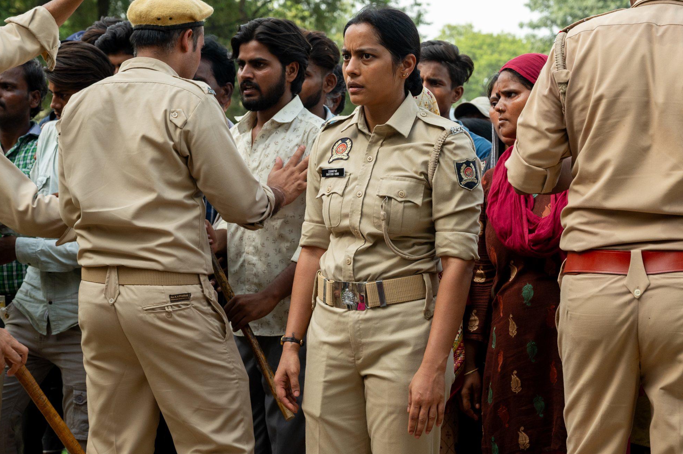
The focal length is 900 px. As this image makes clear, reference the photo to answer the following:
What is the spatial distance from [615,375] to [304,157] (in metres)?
1.89

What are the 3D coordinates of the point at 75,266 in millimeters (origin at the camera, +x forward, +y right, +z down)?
(4461, -1315, 196)

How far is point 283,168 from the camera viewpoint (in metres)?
4.04

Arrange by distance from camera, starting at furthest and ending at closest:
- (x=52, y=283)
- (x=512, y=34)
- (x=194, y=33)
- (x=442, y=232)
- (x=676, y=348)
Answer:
(x=512, y=34) > (x=52, y=283) > (x=194, y=33) > (x=442, y=232) > (x=676, y=348)

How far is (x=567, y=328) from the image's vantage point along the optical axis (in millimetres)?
2823

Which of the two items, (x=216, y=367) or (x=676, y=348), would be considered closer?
(x=676, y=348)

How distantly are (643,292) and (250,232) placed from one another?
6.83ft

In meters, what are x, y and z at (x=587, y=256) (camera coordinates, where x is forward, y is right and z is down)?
(2.80, 0.76, 0.09)

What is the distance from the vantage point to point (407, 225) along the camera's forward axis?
3.16 meters

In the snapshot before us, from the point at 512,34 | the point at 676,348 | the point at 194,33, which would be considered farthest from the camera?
the point at 512,34

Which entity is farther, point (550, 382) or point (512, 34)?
point (512, 34)

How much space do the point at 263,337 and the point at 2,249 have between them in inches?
54.9

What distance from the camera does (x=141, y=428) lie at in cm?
360

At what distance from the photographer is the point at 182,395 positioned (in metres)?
3.51

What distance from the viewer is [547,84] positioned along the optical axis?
2.88 meters

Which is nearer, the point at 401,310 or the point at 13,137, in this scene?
the point at 401,310

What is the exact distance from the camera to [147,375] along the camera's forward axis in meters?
3.52

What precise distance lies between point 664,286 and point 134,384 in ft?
6.80

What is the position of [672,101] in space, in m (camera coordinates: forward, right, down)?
(2.64, 0.97, -0.37)

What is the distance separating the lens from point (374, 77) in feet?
10.7

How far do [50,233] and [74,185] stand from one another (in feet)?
1.87

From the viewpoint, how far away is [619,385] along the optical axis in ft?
8.94

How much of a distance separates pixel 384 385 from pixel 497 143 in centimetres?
197
